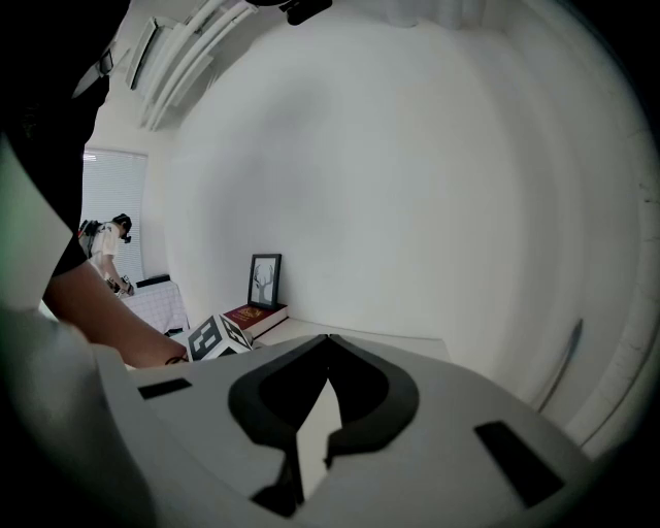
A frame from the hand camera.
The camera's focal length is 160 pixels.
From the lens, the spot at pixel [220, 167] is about 655 mm away.
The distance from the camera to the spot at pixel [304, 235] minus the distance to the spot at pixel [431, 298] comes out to 128 mm.
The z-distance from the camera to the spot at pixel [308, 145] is 442 mm.
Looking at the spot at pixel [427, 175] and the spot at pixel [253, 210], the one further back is the spot at pixel [253, 210].
